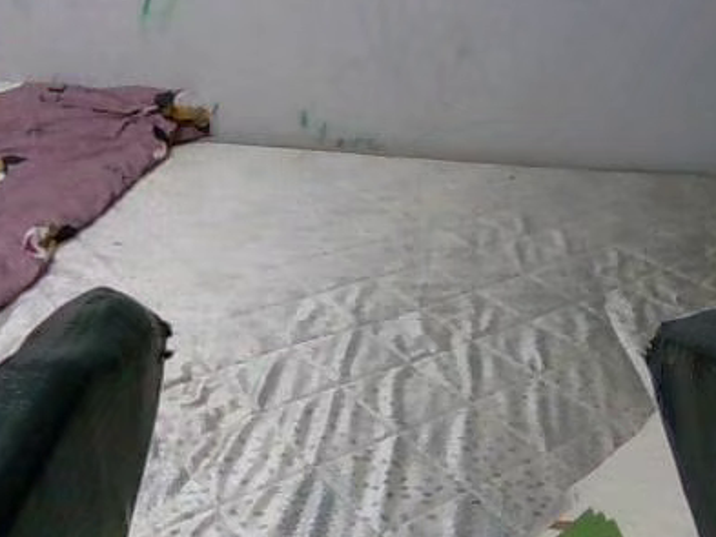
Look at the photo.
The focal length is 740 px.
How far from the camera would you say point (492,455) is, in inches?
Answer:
27.3 in
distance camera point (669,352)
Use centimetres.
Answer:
9.9 cm
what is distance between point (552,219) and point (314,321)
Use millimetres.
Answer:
485 mm
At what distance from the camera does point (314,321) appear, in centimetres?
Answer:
90.3 cm
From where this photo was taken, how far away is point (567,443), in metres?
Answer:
0.714 m
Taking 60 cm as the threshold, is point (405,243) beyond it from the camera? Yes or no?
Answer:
yes
